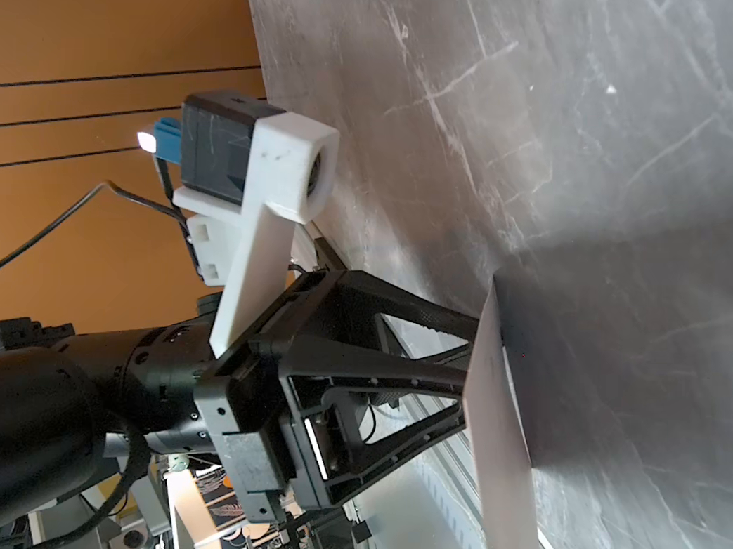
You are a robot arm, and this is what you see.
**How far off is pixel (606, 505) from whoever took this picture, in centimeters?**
16.7cm or so.

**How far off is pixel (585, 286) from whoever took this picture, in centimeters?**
15.3cm or so.

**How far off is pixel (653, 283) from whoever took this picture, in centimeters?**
12.5cm or so.

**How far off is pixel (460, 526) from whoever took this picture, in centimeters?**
34.2cm or so.

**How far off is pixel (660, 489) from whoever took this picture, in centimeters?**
13.7cm or so.

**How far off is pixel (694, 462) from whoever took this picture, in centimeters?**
12.2cm or so.

